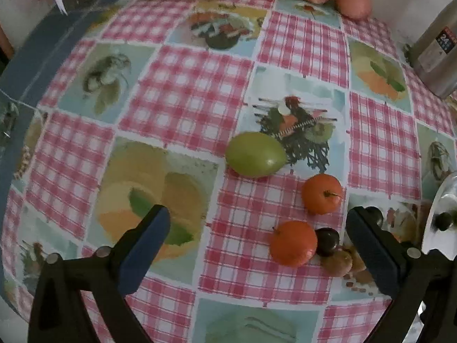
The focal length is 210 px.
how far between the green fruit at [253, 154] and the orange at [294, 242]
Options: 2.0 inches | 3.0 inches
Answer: 3.0 inches
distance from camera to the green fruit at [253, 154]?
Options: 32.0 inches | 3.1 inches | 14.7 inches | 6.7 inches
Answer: 6.7 inches
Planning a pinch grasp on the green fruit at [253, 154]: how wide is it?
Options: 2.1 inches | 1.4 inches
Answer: 2.1 inches
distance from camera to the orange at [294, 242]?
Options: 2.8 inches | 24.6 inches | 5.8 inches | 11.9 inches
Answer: 5.8 inches
